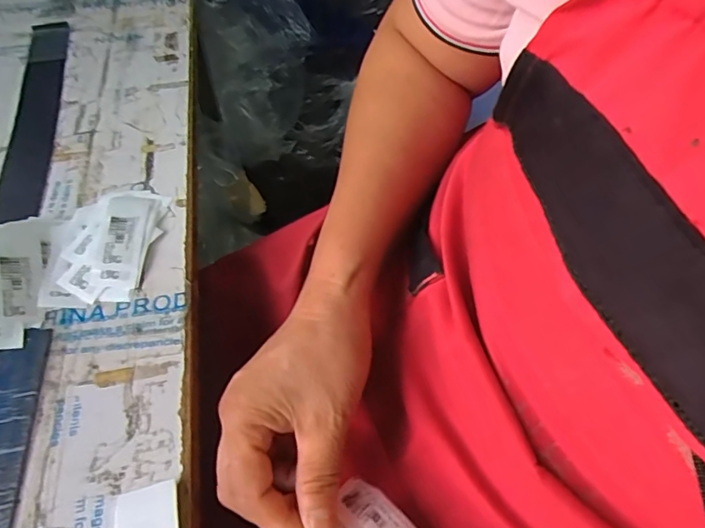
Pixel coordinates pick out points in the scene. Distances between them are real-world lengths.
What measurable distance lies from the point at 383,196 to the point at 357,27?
2.506 feet

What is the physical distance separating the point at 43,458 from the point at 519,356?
0.269 metres

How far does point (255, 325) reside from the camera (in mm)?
403

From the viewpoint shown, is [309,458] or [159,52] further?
[159,52]

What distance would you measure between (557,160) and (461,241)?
0.101 m

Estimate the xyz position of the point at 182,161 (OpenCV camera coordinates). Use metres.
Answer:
(-0.147, -0.088, 0.438)

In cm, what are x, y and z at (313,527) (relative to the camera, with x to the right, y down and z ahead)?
(-1.9, 13.0, 24.9)

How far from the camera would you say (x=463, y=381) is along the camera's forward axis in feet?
0.859

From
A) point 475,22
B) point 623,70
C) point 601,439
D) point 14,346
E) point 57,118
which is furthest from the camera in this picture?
point 57,118

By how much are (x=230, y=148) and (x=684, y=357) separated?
0.787 m

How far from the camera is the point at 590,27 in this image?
0.541 feet

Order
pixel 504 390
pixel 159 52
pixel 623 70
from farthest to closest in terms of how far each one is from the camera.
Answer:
pixel 159 52, pixel 504 390, pixel 623 70

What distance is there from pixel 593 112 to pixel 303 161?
78.4cm

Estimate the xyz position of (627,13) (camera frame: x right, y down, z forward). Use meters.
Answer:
(0.085, -0.077, 0.157)

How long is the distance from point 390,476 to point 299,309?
0.126m

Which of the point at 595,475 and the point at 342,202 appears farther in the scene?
the point at 342,202

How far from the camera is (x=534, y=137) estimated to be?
200mm

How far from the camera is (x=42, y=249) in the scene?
0.363 meters

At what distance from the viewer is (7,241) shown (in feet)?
1.154

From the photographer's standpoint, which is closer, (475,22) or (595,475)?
(595,475)

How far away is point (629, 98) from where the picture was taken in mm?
164

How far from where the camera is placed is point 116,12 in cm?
58.8

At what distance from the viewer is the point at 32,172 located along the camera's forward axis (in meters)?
0.430
